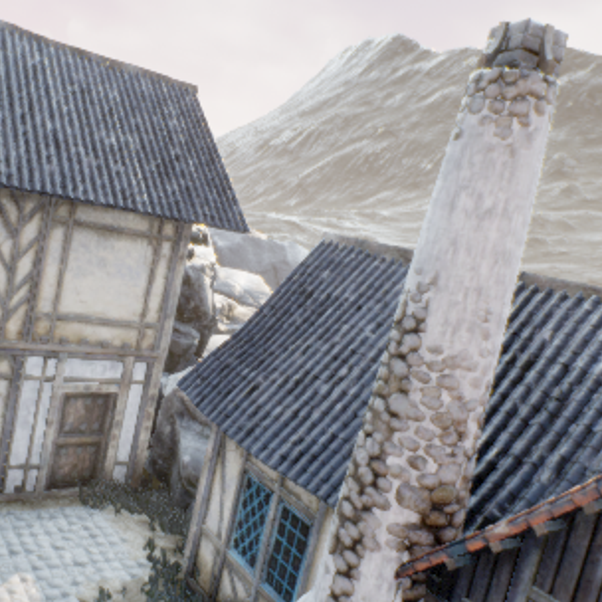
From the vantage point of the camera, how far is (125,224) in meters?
11.6

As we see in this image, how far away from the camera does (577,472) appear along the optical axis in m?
6.63

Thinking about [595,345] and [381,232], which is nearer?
[595,345]

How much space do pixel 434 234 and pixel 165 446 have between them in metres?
9.99

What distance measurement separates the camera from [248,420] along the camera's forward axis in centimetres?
907

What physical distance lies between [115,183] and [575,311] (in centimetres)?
749

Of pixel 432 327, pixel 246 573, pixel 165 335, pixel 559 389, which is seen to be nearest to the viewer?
pixel 432 327

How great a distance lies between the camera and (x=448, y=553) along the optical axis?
216 inches

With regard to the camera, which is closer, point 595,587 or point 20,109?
point 595,587

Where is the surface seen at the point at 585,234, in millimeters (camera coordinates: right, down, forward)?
(28154, -6782, 70268)

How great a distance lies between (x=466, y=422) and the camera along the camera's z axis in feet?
19.2

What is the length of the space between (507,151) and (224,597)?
7.51 m

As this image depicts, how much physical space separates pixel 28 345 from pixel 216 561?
195 inches

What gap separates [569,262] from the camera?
62326mm

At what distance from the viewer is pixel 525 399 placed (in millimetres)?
7488

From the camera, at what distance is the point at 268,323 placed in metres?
10.7

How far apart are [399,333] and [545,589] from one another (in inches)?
89.8

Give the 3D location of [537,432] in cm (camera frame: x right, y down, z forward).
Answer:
(239, 137, 711)

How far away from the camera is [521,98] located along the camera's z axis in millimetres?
5646

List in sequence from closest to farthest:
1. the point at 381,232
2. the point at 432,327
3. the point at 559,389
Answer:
1. the point at 432,327
2. the point at 559,389
3. the point at 381,232

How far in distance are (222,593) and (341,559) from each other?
4.33 m

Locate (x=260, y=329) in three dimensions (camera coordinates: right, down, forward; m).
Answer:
(-0.75, 0.48, 10.63)
